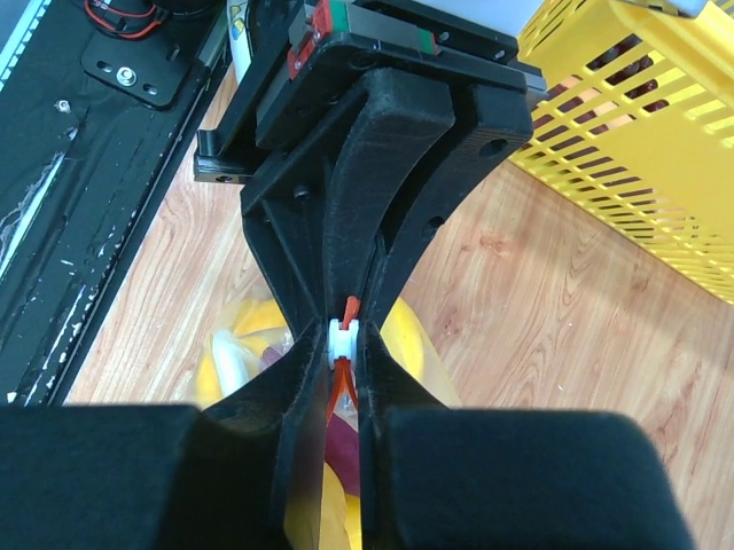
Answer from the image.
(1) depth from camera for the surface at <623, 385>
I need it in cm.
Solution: 46.3
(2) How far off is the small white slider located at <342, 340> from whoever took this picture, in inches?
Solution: 5.4
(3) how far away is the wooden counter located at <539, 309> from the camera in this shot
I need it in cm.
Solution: 43.9
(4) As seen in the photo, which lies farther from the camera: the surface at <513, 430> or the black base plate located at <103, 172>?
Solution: black base plate located at <103, 172>
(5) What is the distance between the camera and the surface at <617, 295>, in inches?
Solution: 18.3
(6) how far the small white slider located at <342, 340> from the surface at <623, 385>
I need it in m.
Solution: 0.440
